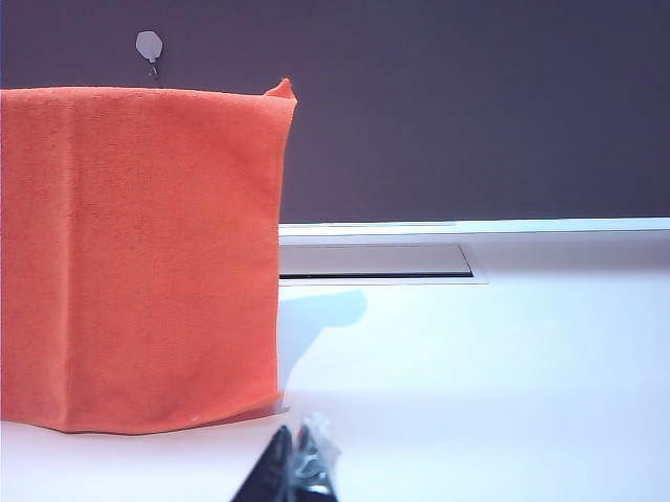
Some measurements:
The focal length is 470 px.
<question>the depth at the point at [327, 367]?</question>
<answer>About 40.0 centimetres</answer>
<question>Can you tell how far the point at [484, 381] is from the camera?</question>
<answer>About 37.8 centimetres</answer>
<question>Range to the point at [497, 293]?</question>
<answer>About 50.6 centimetres</answer>
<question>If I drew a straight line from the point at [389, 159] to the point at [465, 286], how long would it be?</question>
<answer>About 19.5 centimetres</answer>
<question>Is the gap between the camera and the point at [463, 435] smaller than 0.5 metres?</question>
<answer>Yes</answer>
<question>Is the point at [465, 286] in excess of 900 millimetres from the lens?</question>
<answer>No</answer>
